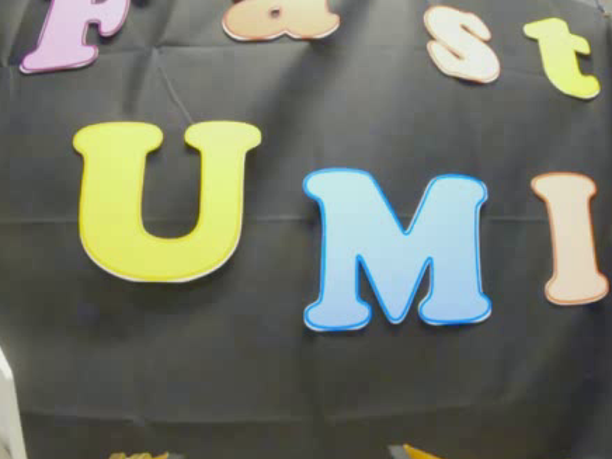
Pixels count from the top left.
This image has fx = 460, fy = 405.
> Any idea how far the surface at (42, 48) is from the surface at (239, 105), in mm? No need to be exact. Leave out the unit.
519
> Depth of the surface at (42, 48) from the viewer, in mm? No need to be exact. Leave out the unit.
843
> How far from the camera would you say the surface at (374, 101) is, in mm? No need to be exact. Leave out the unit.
893
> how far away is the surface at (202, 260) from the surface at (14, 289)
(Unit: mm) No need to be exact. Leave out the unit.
388
